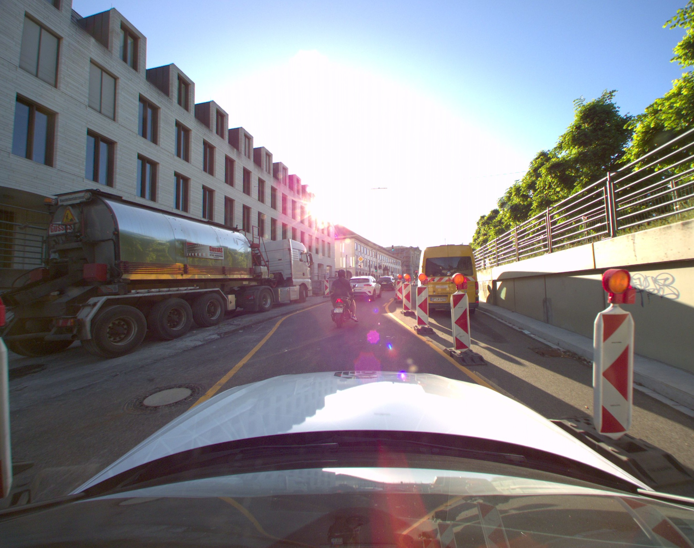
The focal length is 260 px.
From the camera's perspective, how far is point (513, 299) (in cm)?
892

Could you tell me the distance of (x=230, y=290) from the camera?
377 inches

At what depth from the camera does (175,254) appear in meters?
6.96

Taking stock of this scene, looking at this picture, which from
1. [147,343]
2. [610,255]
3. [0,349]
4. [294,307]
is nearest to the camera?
[0,349]

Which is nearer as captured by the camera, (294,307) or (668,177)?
(668,177)

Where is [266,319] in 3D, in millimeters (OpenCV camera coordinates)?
(-2886, 1573, 8740)

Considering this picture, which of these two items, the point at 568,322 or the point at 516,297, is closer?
the point at 568,322

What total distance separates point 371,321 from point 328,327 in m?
1.56

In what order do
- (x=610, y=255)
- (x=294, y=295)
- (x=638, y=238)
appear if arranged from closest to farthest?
(x=638, y=238), (x=610, y=255), (x=294, y=295)

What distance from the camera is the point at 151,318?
6282 millimetres

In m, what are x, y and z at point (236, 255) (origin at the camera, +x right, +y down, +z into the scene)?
(-4.19, -0.59, 9.42)

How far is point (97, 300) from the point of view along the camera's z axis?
520 cm

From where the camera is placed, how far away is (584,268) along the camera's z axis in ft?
16.9

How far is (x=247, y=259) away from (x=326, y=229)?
35.8 metres

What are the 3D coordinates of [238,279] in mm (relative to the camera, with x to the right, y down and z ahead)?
(-4534, 261, 10380)

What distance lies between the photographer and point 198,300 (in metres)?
8.71

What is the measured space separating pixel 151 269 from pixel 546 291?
993 centimetres

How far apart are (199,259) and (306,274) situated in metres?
7.48

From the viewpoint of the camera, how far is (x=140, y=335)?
19.0ft

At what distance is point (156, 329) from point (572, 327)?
9647 mm

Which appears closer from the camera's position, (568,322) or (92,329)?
(92,329)

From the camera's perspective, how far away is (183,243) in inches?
286

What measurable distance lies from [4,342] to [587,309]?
788 centimetres
